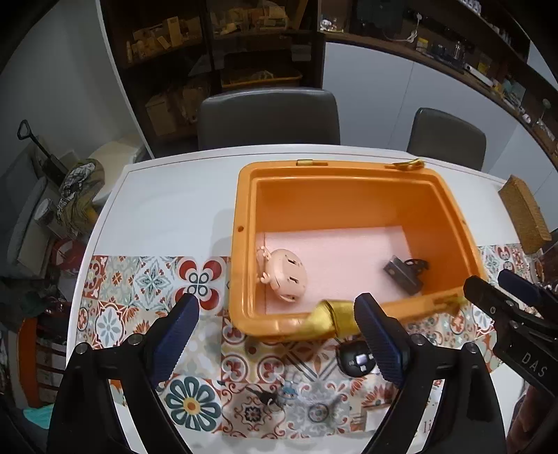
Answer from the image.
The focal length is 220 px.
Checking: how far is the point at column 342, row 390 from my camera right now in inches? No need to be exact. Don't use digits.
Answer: Nine inches.
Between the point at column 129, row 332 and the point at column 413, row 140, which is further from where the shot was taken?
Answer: The point at column 413, row 140.
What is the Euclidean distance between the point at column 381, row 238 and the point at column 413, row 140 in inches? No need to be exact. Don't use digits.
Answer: Fourteen inches.
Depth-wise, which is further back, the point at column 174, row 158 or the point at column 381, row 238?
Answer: The point at column 174, row 158.
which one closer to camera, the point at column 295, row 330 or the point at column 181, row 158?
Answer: The point at column 295, row 330.
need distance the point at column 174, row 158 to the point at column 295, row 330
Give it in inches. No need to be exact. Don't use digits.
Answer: Twenty-one inches.
